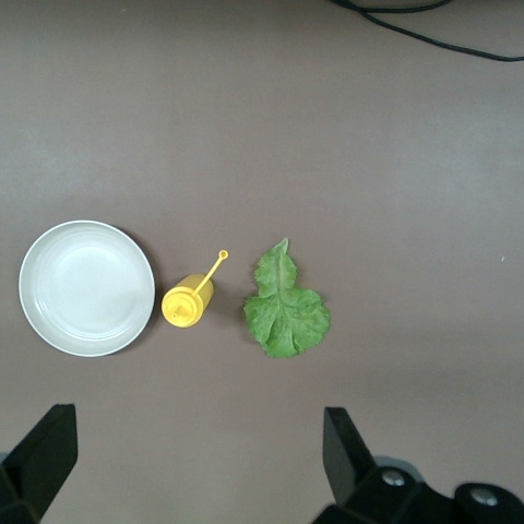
The yellow squeeze bottle: how far in front of the fingers, along the direction the hand points?
[A] 8.1 in [B] 5.5 in [C] 17.8 in [D] 12.0 in
=> [D] 12.0 in
How big is the sideways gap from the hand to the yellow squeeze bottle, and which way?
[A] left: 1.6 in [B] right: 1.6 in
=> [A] left: 1.6 in
